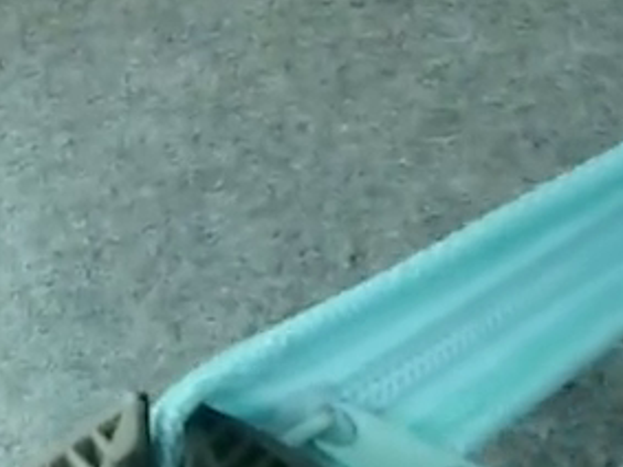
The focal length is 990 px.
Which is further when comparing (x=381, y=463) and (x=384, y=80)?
(x=384, y=80)

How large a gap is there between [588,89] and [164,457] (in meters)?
0.266

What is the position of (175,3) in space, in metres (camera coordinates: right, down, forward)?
(-0.057, -0.095, 0.412)

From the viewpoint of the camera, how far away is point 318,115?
371 millimetres

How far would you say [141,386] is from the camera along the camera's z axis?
33.1cm

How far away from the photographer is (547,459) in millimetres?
297

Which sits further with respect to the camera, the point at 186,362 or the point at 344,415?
the point at 186,362

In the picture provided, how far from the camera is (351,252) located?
0.342 meters

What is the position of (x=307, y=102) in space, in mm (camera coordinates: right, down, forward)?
(-2, -49, 375)

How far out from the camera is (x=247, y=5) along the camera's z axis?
0.403m

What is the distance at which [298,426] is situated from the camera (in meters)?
0.137

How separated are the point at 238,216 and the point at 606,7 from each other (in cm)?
15.1

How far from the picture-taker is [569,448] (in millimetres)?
297

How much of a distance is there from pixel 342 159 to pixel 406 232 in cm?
3.9

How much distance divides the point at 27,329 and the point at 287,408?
0.771 ft

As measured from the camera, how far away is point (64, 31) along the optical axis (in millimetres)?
416

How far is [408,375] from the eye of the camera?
0.476 feet

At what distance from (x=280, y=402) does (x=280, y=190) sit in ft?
0.741

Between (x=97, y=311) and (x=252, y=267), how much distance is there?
0.057m

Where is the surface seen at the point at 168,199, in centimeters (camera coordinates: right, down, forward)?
(-5.3, -1.3, 36.6)

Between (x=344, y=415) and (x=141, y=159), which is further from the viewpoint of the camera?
(x=141, y=159)
